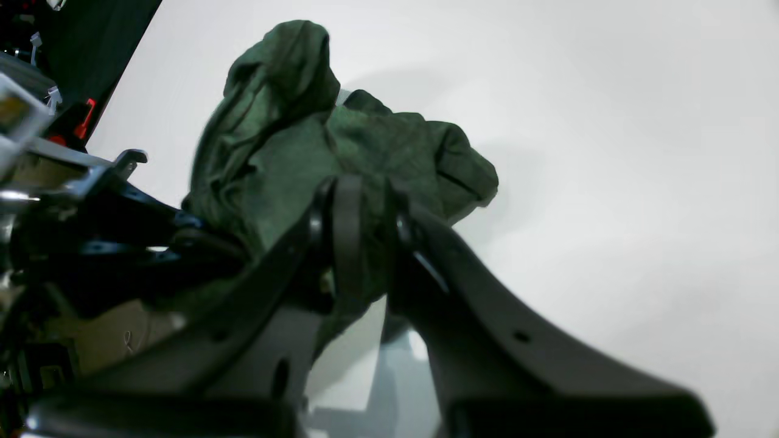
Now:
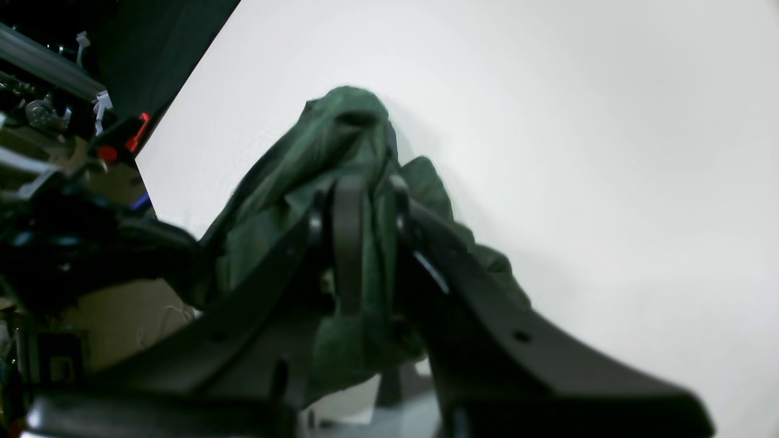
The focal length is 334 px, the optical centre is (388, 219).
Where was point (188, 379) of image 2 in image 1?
on the gripper
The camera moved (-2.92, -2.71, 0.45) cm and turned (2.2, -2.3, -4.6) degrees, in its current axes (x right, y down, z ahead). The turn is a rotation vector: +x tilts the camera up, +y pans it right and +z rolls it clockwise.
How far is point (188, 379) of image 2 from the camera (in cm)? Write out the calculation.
Match in image 1: it moves with the camera, so can't triangulate
Depth: about 4.7 cm
